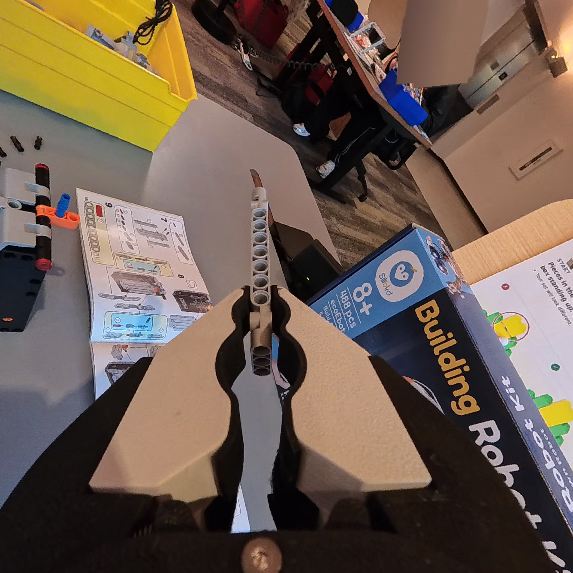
- estimated 3D distance, the gray holed beam at x=259, y=247 to the surface at x=291, y=257: 42.3 cm
- lens-to-surface at x=14, y=166 distance: 33.4 cm
- estimated depth of the gray holed beam at x=259, y=247: 15.1 cm
